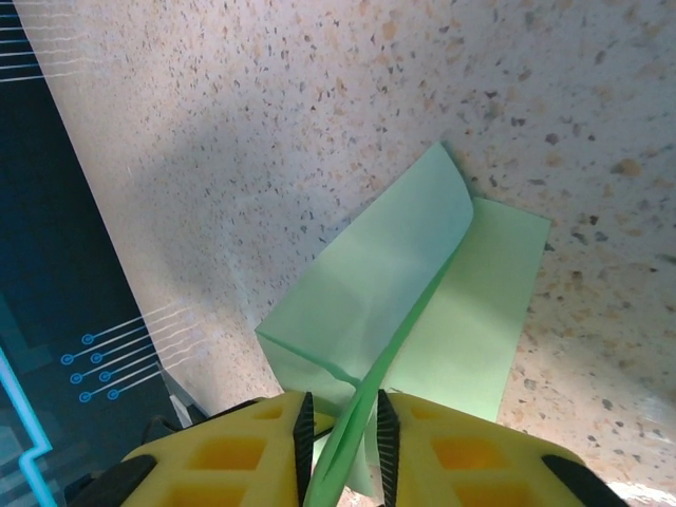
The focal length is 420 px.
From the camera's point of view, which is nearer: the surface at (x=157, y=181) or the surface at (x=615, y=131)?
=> surface at (x=615, y=131)
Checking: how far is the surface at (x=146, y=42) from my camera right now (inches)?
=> 9.2
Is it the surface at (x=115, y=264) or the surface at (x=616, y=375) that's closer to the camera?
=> surface at (x=616, y=375)
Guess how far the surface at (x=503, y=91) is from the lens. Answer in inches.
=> 3.3
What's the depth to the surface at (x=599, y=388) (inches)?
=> 3.5
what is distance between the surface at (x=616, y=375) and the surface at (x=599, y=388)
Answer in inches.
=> 0.2
